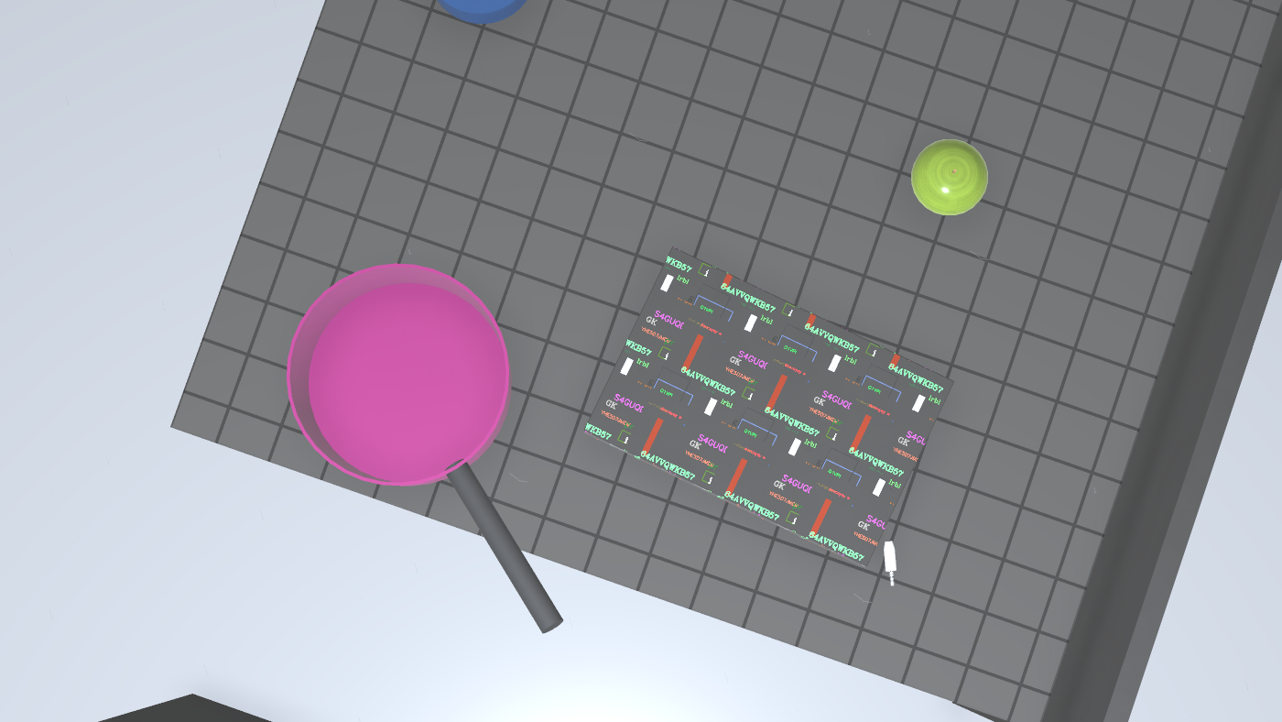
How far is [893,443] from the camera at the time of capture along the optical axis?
96.18 inches

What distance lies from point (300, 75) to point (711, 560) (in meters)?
0.60

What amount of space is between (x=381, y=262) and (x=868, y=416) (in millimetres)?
481

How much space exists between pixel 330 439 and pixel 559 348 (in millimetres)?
231

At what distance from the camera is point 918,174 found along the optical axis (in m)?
2.46

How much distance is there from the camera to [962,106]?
99.18 inches

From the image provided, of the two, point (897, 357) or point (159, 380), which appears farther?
point (159, 380)

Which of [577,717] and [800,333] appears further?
[577,717]

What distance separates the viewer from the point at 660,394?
244.6 cm

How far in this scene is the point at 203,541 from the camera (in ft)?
10.84

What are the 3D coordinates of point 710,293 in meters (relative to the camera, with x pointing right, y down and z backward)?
(0.064, -0.062, -2.453)

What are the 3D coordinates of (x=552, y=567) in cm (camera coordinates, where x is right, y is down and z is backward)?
(-11.0, 25.7, -330.2)

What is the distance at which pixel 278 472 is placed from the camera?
331.1 centimetres

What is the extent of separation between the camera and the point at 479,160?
251.5 centimetres

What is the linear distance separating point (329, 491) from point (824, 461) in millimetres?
1033

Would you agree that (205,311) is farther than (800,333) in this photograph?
Yes

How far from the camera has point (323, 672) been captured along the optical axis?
3.29m

